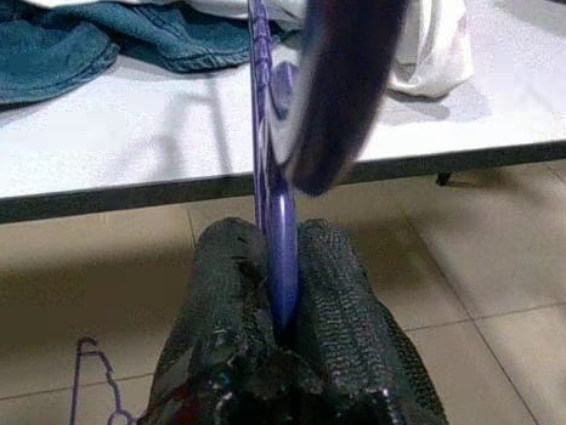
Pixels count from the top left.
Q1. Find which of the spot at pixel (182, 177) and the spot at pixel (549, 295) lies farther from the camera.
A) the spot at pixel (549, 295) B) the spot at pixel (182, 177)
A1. A) the spot at pixel (549, 295)

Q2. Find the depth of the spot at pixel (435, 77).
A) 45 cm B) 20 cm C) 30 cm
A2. C) 30 cm

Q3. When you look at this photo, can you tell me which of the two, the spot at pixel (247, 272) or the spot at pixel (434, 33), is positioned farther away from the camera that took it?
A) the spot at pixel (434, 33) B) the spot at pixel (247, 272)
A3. A) the spot at pixel (434, 33)

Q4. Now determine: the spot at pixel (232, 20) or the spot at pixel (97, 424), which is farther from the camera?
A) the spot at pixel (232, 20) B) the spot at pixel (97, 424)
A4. B) the spot at pixel (97, 424)

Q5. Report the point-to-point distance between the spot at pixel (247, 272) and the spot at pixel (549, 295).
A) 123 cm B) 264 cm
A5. A) 123 cm

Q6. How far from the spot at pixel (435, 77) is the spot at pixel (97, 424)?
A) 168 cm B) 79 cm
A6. B) 79 cm

